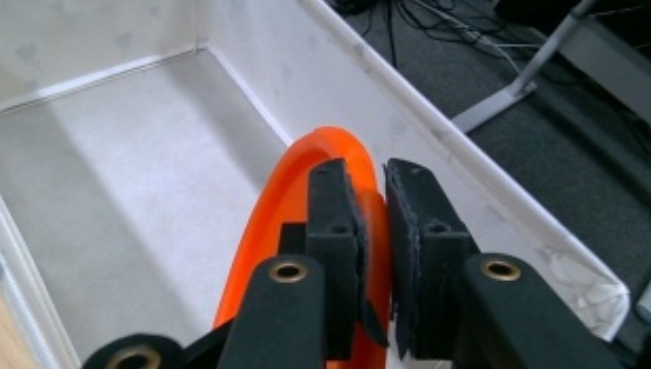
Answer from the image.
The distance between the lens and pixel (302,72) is 17.2 in.
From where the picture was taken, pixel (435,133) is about 13.4 in away.
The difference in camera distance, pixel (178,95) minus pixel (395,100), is 5.5 in.
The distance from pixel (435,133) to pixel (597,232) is 54.6 in.
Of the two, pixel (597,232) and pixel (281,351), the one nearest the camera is pixel (281,351).
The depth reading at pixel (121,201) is 16.8 in.
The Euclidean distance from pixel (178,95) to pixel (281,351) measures 19.1 in.
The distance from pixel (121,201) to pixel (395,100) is 10.5 in.
